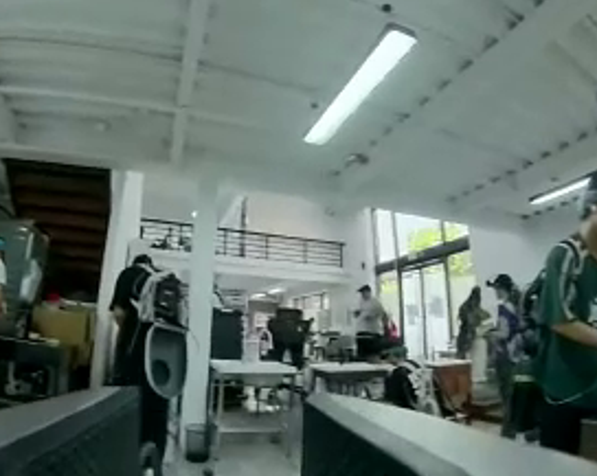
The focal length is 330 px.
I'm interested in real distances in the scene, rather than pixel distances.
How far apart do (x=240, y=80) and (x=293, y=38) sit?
1.775 ft

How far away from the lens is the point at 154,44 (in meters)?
1.85

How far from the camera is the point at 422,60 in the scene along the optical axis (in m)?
2.13

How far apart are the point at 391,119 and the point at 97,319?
10.572 ft

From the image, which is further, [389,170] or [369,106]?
[389,170]

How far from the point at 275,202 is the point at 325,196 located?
1.48 m

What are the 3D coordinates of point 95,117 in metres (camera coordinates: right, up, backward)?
(-1.783, 1.104, -2.491)

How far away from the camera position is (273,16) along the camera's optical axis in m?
1.75

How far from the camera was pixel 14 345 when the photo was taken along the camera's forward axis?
70.70 inches

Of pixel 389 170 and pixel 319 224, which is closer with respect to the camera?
pixel 389 170

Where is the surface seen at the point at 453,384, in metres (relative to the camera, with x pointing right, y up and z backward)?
(1.789, -1.634, -3.565)

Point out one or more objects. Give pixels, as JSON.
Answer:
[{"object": "hall", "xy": [582, 314]}]

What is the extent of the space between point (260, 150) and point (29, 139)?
234.0 centimetres

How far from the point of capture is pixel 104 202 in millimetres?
3462

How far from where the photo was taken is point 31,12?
136.5cm

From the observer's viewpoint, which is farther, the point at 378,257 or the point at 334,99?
the point at 378,257

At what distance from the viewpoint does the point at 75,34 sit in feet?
5.33

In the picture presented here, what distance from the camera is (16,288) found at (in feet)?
7.83
